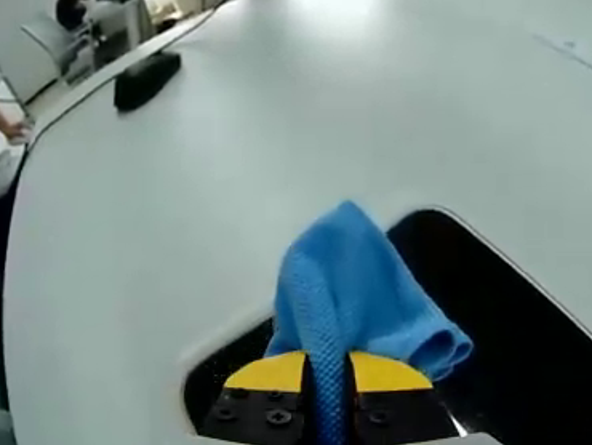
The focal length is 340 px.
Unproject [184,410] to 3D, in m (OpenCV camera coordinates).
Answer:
(-0.051, 0.086, 0.131)

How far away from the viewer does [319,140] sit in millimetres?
217

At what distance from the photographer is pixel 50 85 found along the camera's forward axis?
3.317 meters

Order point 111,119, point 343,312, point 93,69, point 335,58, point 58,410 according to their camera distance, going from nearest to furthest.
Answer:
1. point 343,312
2. point 58,410
3. point 335,58
4. point 111,119
5. point 93,69

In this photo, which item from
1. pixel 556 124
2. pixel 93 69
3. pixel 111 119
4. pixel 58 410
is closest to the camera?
pixel 58 410

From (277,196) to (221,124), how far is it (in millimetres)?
98

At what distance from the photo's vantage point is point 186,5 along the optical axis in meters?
3.043

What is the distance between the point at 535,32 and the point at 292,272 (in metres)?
0.373

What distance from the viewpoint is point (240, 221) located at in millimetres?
191

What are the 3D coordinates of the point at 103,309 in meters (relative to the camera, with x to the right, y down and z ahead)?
(-0.116, 0.054, 0.176)

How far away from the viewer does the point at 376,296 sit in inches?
4.70

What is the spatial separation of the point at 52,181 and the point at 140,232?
0.569 ft

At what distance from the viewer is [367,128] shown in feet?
0.702

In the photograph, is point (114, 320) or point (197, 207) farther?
point (197, 207)

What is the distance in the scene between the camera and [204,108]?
10.96 inches

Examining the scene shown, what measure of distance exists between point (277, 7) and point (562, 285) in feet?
1.560

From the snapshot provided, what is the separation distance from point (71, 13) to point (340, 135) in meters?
2.622

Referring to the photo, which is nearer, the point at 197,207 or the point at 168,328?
the point at 168,328

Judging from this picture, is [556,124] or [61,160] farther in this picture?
[61,160]

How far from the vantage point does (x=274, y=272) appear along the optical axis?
16.7 cm

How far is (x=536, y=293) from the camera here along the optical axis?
0.122m

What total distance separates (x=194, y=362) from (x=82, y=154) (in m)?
0.262

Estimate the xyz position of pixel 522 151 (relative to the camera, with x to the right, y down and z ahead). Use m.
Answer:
(0.141, -0.043, 0.174)
